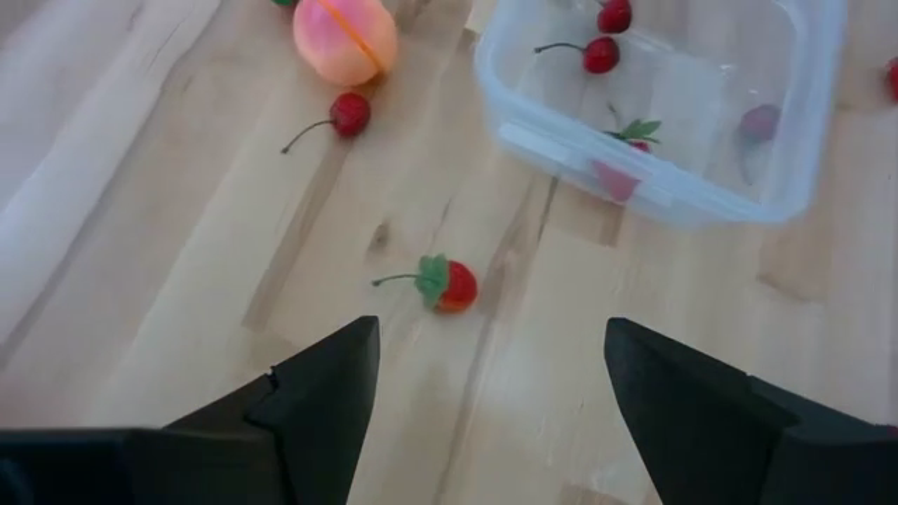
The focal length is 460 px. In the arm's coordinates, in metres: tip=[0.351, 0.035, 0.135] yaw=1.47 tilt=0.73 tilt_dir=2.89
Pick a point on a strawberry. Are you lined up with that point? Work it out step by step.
Strawberry: at (444, 278)
Where the gripper would land if lowered straight down: (440, 387)
Error right in the image ≈ 0.000 m
Error up in the image ≈ 0.051 m
Image right, in the arm's axes = (cos(yaw), sin(yaw)) = (cos(1.47), sin(1.47)) = (0.101, 0.995)
Image up, in the arm's axes = (-sin(yaw), cos(yaw)) = (-0.995, 0.101)
Move = error right · image right + error up · image up = 0.000 · (0.101, 0.995) + 0.051 · (-0.995, 0.101) = (-0.051, 0.005) m
Goal = tip + move = (0.351, 0.035) + (-0.051, 0.005) = (0.300, 0.040) m
Distance to move = √((-0.051)² + 0.005²) = 0.051 m
Lined up (within 0.02 m)? 0.051 ≥ 0.02, so no
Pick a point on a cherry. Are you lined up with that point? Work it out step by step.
Cherry: at (604, 51)
Where the gripper would land if lowered straight down: (440, 387)
Error right in the image ≈ 0.100 m
Error up in the image ≈ 0.204 m
Image right, in the arm's axes = (cos(yaw), sin(yaw)) = (cos(1.47), sin(1.47)) = (0.101, 0.995)
Image up, in the arm's axes = (-sin(yaw), cos(yaw)) = (-0.995, 0.101)
Move = error right · image right + error up · image up = 0.100 · (0.101, 0.995) + 0.204 · (-0.995, 0.101) = (-0.193, 0.120) m
Goal = tip + move = (0.351, 0.035) + (-0.193, 0.120) = (0.158, 0.155) m
Distance to move = √((-0.193)² + 0.120²) = 0.227 m
Lined up (within 0.02 m)? 0.227 ≥ 0.02, so no
